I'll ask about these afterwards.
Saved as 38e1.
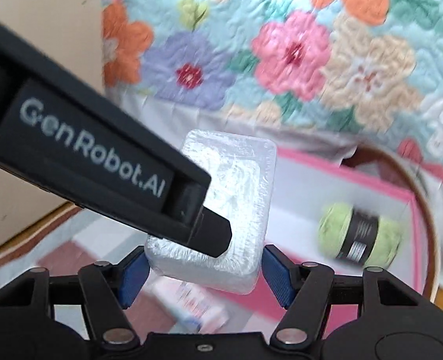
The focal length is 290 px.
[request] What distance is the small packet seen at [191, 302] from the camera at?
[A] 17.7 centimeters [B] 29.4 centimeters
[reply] B
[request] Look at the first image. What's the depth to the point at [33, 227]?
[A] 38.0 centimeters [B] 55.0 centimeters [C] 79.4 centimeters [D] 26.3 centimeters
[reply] A
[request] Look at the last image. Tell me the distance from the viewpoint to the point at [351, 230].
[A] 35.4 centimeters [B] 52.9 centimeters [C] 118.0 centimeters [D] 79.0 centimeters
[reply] A
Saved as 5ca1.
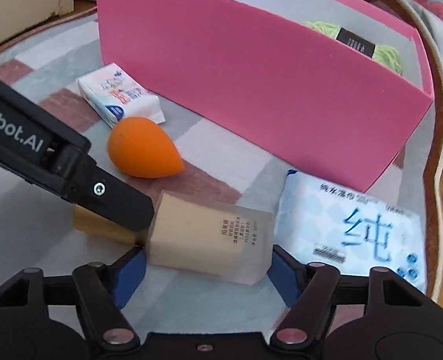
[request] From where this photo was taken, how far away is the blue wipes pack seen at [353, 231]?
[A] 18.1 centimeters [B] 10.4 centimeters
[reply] A
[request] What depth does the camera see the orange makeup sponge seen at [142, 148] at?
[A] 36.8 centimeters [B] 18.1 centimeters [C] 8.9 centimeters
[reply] B
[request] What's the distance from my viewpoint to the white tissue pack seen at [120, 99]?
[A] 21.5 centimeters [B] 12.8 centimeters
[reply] A
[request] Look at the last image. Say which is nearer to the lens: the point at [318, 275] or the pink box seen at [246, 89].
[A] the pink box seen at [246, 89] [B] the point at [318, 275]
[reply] B
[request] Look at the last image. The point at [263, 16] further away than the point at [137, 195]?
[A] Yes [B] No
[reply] A
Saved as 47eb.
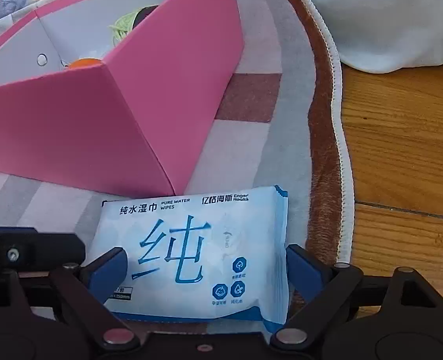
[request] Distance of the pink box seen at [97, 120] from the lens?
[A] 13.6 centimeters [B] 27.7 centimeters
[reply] A
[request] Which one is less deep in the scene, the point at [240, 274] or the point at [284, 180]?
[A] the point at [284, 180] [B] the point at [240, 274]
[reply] B
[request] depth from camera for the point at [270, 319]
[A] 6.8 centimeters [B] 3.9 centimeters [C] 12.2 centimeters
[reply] C
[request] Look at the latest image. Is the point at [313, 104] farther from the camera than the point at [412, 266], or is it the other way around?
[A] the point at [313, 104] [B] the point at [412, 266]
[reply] A
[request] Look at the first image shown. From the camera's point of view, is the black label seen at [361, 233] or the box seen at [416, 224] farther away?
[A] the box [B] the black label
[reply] B
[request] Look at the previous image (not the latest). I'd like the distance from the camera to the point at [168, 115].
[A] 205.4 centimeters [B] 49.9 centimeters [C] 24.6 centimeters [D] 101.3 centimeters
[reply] C
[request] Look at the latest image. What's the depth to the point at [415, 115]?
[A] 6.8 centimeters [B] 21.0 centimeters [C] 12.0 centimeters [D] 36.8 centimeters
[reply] B
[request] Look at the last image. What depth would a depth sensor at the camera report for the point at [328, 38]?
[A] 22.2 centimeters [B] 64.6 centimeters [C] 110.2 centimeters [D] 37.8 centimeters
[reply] A
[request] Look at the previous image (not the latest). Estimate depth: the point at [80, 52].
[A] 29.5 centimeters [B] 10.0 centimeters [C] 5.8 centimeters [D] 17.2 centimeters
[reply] A
